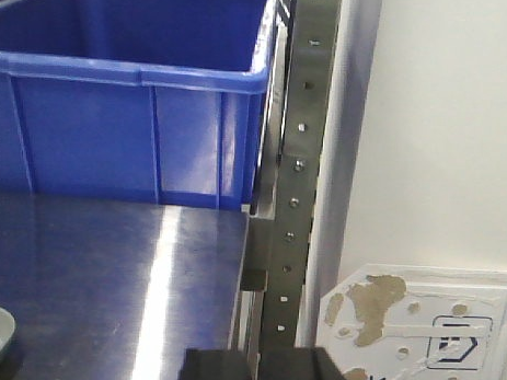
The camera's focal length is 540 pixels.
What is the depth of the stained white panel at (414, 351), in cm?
92.4
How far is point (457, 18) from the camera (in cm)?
70.8
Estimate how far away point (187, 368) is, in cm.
10.6
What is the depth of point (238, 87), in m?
0.521
